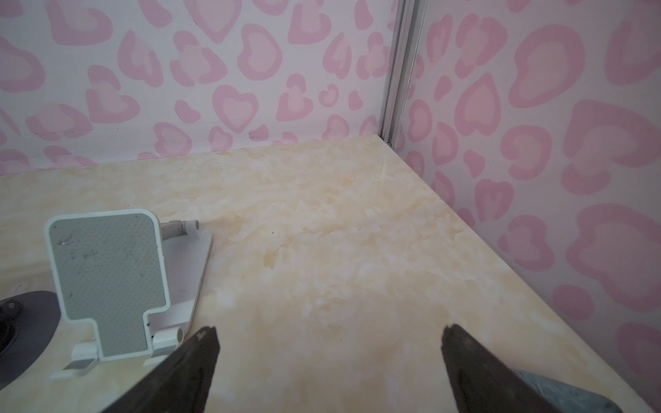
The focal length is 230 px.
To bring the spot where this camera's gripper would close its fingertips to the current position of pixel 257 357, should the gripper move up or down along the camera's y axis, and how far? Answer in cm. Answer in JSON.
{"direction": "down", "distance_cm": 5.6}

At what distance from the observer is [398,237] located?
267 mm

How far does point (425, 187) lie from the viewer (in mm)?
341

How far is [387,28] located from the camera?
0.398 meters

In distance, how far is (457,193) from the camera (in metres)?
0.372

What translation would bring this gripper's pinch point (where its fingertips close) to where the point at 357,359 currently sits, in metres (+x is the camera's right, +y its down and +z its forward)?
(0.023, 0.058, 0.081)

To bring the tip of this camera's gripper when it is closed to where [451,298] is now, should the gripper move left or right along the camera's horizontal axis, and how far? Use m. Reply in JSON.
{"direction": "right", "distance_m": 0.116}

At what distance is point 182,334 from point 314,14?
16.64 inches

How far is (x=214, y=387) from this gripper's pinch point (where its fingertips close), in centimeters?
12.2

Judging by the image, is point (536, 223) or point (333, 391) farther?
point (536, 223)

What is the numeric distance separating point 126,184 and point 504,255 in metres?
0.528

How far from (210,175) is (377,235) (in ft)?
0.846

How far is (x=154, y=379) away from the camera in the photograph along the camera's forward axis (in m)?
0.066

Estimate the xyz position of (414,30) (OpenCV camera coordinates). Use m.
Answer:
(0.142, -0.275, 0.383)

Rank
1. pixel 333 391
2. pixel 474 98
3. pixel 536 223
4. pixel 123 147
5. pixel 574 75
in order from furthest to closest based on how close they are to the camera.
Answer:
pixel 123 147, pixel 474 98, pixel 536 223, pixel 574 75, pixel 333 391

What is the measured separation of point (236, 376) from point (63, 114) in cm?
44.0

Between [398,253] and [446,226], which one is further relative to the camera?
[446,226]

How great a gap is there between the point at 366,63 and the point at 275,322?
42.1 cm

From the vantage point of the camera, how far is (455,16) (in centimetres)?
32.5

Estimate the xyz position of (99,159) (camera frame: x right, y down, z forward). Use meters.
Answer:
(-0.383, -0.076, 0.386)

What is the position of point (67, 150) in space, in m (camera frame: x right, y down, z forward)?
(-0.414, -0.084, 0.365)

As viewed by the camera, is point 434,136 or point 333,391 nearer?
point 333,391

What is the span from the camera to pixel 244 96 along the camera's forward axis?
0.394 metres

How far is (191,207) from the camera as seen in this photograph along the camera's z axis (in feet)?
0.967

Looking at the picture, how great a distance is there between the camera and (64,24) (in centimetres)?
29.1

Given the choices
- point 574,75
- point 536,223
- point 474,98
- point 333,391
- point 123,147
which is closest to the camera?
point 333,391

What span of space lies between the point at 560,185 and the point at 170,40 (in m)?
0.517
